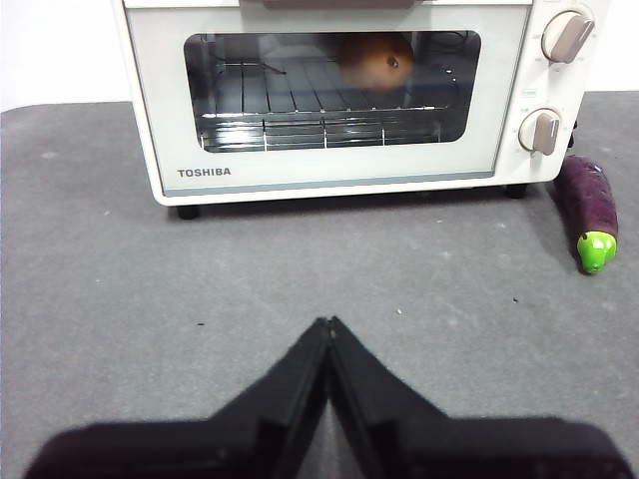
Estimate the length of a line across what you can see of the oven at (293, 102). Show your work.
Actual span ≈ 35.4 cm
Opposite edges: (134, 102), (580, 102)
Apparent span = 580 - 134 = 446 px
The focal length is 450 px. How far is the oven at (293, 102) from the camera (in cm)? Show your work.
Distance = focal length × actual span / apparent span = 450 × 35.4 / 446 = 35.7 cm
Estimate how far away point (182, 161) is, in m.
0.361
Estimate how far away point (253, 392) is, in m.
0.087
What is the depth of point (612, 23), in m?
0.730
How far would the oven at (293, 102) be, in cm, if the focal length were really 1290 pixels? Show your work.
Distance = focal length × actual span / apparent span = 1290 × 35.4 / 446 = 102.4 cm
